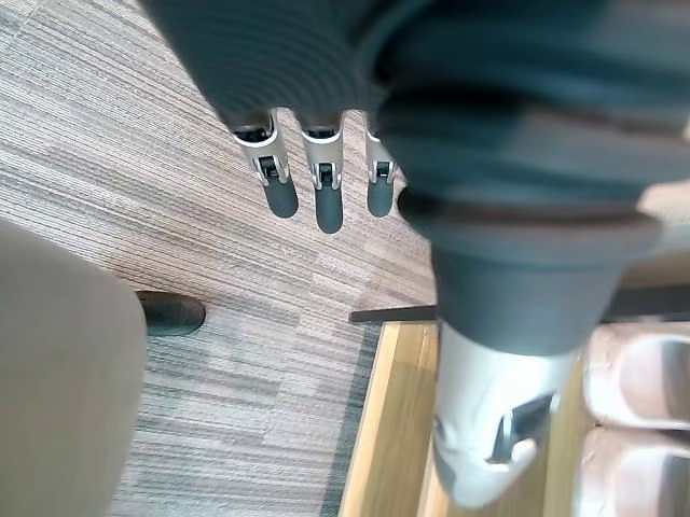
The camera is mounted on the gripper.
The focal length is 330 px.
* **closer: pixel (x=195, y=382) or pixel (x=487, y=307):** Pixel (x=487, y=307)
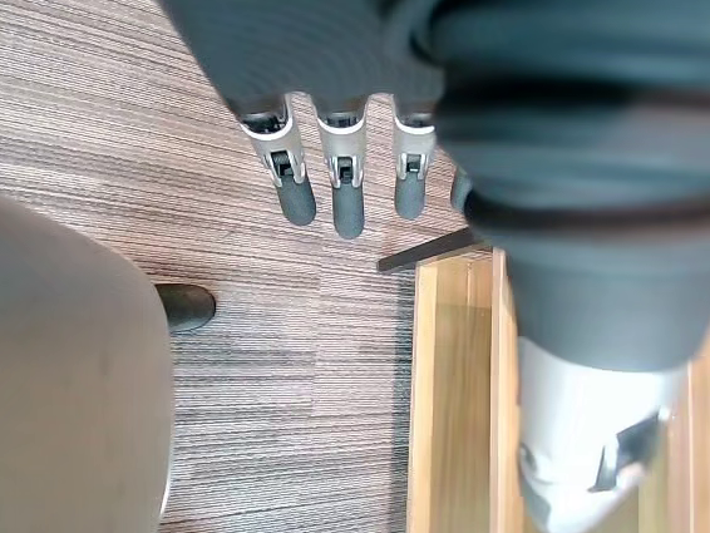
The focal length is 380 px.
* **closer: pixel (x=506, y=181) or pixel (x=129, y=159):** Pixel (x=506, y=181)
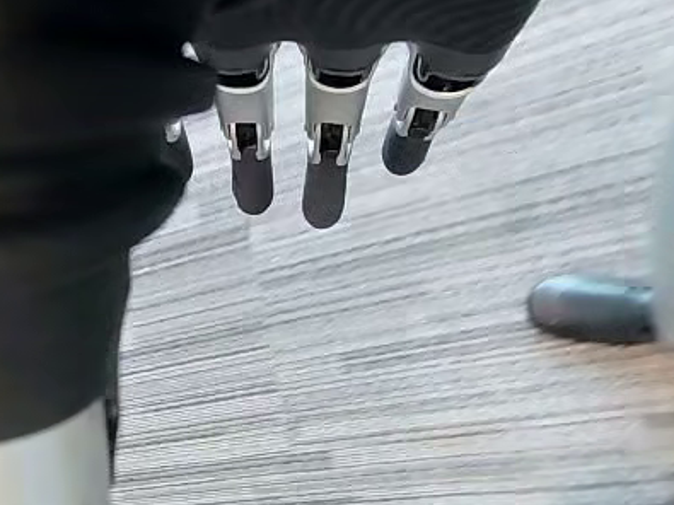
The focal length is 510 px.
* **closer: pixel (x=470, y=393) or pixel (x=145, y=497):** Pixel (x=470, y=393)
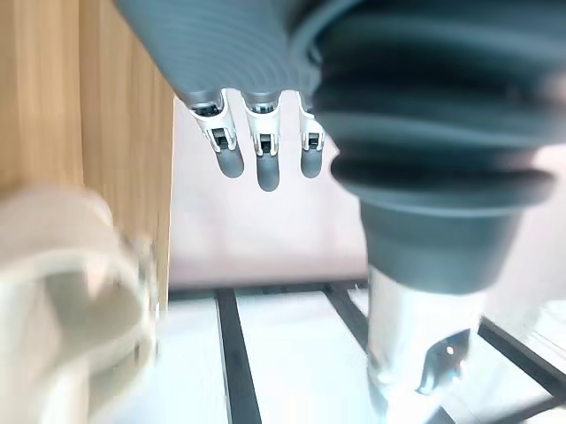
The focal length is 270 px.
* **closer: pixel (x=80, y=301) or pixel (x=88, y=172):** Pixel (x=80, y=301)
